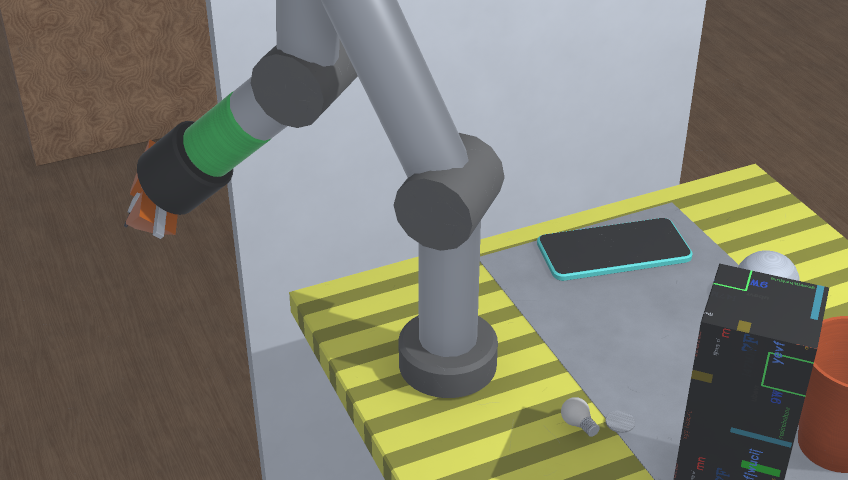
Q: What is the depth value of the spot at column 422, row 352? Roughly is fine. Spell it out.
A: One thousand sixty millimetres
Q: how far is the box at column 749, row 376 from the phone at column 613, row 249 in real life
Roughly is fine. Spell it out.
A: Three hundred seventy millimetres
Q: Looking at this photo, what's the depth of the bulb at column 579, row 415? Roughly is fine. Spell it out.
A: One thousand twenty-two millimetres
